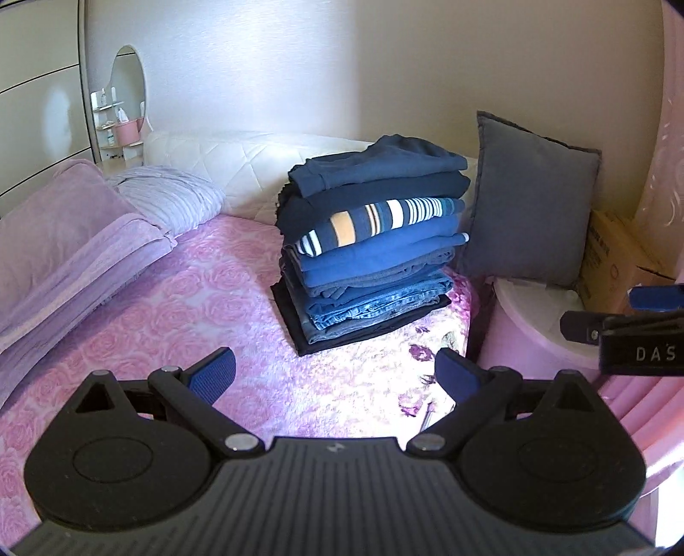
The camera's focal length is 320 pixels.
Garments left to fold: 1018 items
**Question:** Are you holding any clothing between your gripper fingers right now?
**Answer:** No, the gripper is empty.

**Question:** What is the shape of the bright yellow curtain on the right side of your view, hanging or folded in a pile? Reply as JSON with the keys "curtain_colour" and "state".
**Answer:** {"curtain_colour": "pink, not yellow", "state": "hanging"}

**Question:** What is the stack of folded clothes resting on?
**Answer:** The folded clothes are on the bed.

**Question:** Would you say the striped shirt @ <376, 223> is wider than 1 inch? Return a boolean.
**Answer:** True

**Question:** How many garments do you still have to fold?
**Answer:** 1018 items

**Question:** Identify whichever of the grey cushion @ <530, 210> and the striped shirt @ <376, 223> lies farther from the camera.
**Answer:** The grey cushion is further away.

